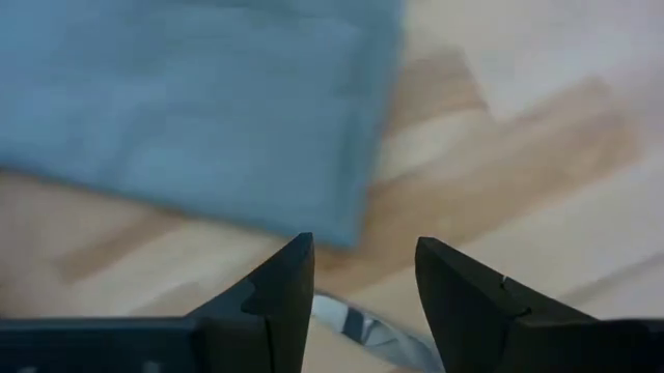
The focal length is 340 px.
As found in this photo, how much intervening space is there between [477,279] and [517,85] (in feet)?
0.385

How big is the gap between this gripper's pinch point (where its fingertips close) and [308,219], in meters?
0.054

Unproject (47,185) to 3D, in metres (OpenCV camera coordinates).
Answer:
(-0.150, -0.002, 0.173)

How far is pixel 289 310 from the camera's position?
7.0 cm

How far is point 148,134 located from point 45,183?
0.227 feet

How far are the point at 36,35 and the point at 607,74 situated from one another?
0.870 feet

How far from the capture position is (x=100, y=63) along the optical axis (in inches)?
6.16

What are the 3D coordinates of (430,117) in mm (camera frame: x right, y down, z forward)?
(45, -34, 158)

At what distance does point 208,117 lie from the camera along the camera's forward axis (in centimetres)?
15.5

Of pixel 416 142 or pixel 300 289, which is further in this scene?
pixel 416 142

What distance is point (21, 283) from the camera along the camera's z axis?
180 millimetres

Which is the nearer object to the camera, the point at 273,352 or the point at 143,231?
the point at 273,352

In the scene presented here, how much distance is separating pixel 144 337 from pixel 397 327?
6.09 inches

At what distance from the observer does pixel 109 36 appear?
155mm

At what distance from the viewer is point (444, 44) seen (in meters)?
0.153

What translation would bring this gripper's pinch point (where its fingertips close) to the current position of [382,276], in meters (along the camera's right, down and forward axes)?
(0.013, 0.024, 0.058)

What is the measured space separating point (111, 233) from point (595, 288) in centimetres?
24.5

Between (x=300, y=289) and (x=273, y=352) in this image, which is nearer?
(x=273, y=352)

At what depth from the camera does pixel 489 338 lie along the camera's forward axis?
64 millimetres

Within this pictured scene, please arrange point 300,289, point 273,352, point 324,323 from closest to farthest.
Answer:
1. point 273,352
2. point 300,289
3. point 324,323

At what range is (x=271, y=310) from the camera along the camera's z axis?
0.060m

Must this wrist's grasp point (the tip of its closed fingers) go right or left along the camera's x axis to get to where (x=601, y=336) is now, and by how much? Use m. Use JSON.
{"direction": "right", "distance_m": 0.022}

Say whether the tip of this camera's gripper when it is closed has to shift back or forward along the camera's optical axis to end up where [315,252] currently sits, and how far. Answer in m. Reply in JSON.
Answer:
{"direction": "forward", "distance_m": 0.059}

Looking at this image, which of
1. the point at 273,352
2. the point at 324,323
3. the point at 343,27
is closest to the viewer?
the point at 273,352

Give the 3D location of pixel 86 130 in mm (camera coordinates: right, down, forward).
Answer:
(-119, -29, 159)

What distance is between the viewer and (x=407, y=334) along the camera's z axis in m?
0.170

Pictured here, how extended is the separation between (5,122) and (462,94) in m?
0.218
